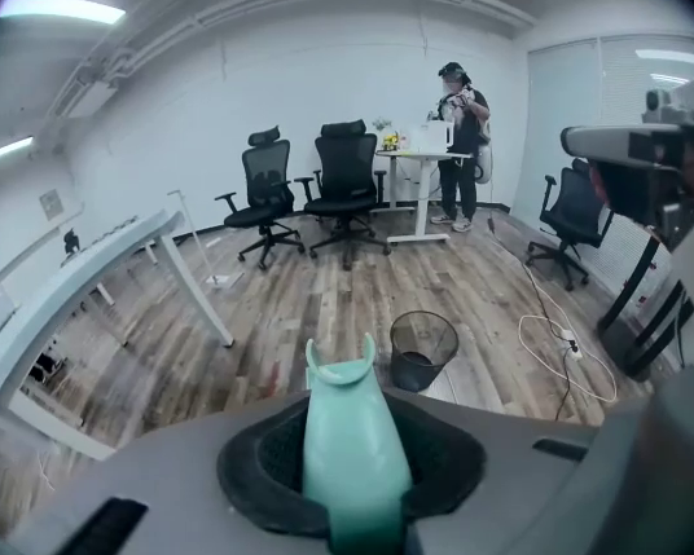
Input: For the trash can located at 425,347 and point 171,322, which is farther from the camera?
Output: point 171,322
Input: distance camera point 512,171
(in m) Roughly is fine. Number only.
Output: 2.13
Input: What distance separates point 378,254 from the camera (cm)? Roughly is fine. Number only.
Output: 161
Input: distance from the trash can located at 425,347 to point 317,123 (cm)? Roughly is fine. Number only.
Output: 265
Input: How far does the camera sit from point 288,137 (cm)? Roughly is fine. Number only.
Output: 216
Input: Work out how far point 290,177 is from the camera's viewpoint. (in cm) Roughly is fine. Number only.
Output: 246
